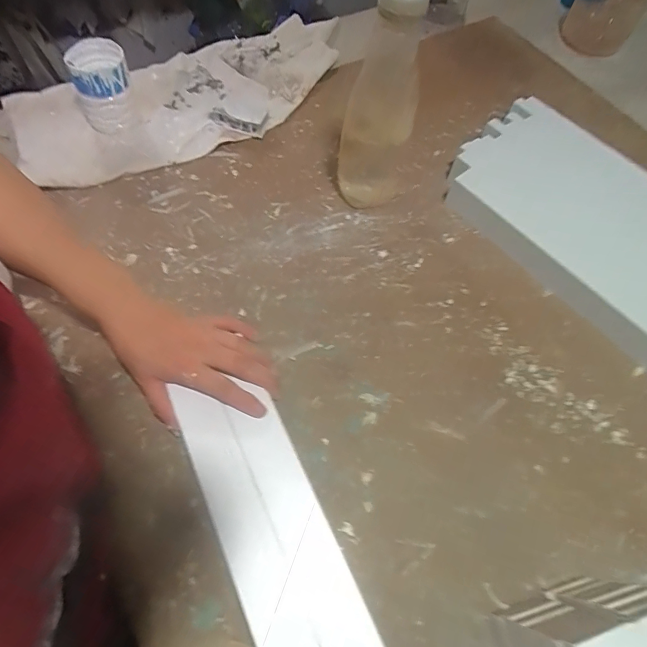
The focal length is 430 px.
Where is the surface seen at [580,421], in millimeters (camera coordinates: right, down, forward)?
(247, 94, 420)

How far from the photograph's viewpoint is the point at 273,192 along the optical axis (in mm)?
531

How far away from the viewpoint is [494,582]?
1.159 ft

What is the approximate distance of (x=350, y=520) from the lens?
0.366 meters

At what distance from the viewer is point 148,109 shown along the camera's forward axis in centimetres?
60.0

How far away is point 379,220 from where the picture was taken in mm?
521

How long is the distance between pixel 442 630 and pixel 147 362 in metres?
0.315

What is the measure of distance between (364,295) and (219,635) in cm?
32.1

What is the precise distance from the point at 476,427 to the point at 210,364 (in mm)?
252

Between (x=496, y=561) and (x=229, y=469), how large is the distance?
0.232 m

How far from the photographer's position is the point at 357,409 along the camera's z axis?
0.412m

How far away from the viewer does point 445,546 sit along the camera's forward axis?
363mm

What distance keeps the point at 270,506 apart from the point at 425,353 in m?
0.208

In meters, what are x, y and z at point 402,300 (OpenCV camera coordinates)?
(0.085, -0.025, 0.468)

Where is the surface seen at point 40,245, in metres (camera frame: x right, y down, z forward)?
(-0.225, -0.062, 0.342)

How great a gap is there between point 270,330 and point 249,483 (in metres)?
0.148

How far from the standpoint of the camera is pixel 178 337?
0.378 meters

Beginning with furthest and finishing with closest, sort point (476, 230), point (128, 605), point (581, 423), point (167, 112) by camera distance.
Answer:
point (167, 112)
point (476, 230)
point (581, 423)
point (128, 605)

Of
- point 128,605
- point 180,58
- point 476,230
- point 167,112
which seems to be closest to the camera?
point 128,605

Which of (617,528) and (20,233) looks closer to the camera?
(20,233)

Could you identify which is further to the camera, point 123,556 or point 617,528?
point 617,528

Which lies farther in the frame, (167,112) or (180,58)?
(180,58)

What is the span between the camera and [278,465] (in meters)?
0.366
